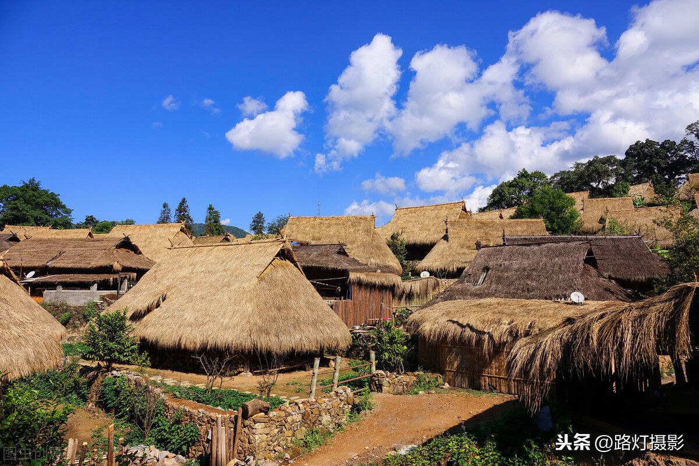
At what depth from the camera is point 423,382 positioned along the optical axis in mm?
13242

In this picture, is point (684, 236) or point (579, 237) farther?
point (579, 237)

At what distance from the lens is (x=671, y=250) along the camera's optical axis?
48.5 ft

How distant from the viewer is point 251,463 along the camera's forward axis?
8.39 meters

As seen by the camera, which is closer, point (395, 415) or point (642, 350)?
point (642, 350)

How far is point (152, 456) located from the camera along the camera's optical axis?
29.7ft

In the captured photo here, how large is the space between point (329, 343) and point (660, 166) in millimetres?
50953

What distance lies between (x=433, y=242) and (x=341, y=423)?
23053 mm

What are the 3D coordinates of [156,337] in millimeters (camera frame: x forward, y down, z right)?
(14312, 3610, -6666)

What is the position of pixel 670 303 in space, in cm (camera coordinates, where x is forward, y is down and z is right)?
(569, 96, 441)

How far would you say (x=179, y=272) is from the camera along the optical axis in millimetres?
17766

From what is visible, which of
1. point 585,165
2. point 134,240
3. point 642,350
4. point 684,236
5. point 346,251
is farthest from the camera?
point 585,165

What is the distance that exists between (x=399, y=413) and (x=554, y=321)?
4.82 m

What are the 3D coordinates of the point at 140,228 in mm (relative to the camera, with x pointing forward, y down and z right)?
(37031, -442, -18652)

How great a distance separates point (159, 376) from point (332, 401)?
6.64 m

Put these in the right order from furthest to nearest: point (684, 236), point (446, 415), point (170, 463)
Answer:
point (684, 236), point (446, 415), point (170, 463)

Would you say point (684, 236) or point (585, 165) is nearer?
point (684, 236)

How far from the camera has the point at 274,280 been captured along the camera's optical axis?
15109mm

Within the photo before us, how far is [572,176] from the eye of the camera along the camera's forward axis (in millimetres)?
51094

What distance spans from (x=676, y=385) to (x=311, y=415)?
7.62 m

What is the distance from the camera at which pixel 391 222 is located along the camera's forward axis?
119ft

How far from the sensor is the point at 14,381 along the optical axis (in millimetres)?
10109

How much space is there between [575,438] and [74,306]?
23.7 metres
